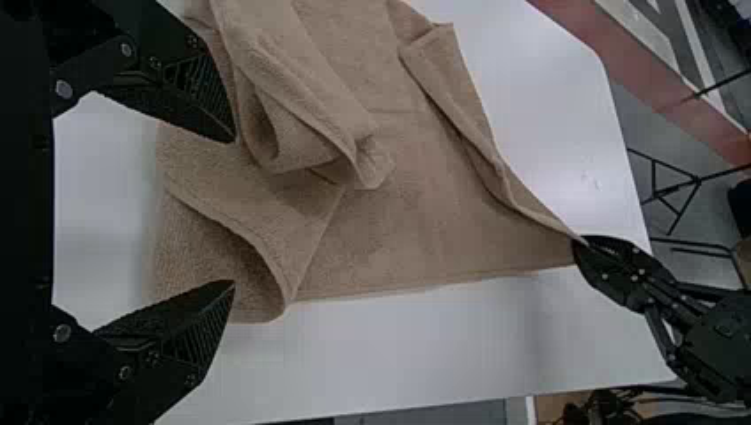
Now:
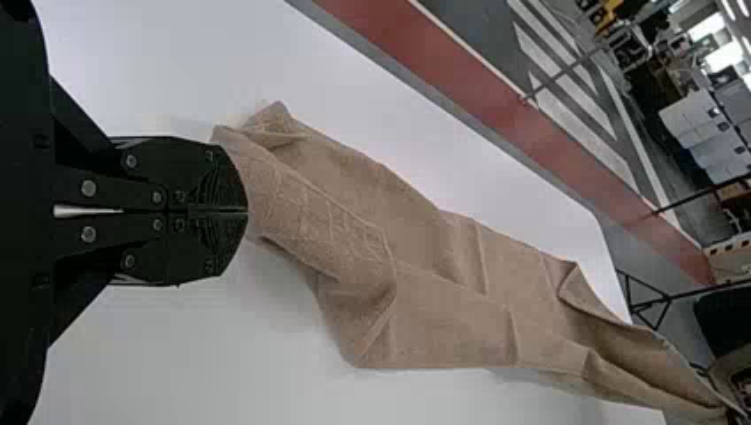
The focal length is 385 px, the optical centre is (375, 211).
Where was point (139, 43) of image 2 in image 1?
out of view
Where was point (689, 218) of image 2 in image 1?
[737, 101]
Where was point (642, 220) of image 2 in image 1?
[680, 104]
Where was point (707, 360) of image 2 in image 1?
[735, 245]
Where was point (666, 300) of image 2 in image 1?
[695, 182]
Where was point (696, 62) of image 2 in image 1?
out of view
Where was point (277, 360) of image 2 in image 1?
[59, 150]
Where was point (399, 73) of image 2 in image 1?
out of view
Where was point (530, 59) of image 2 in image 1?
out of view
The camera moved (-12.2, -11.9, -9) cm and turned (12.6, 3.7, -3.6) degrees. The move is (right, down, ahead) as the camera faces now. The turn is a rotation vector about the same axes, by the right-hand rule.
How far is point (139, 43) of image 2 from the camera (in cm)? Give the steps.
In image 1: out of view, so can't triangulate
Depth by eye ~ 35.0 cm
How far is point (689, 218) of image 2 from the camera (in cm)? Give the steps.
In image 1: (737, 101)
Lens distortion: small
Without the rotation = (737, 101) rotated by (-12.6, -3.7, 3.6) degrees = (686, 212)
Parallax in y = 212 - 218 = -6 px, too small to triangulate
Depth by eye ~ 599.9 cm
